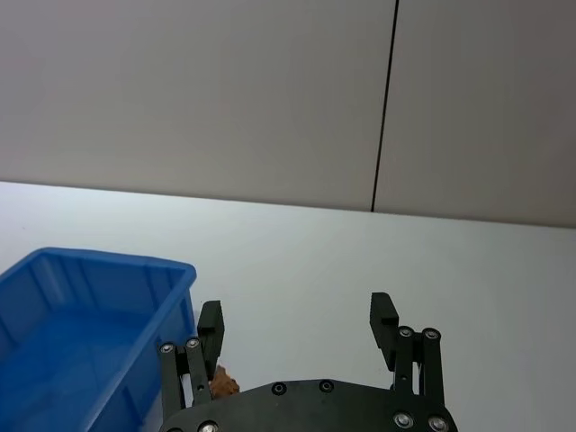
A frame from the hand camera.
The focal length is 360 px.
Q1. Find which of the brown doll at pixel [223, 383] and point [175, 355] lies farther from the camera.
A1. the brown doll at pixel [223, 383]

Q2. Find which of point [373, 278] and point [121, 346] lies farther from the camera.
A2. point [373, 278]

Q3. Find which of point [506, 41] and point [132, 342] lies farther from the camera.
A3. point [506, 41]

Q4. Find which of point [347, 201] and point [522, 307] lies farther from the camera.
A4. point [347, 201]

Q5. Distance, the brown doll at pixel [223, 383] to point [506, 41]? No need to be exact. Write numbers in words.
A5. nineteen inches

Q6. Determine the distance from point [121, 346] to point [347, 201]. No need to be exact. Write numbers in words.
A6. fifteen inches

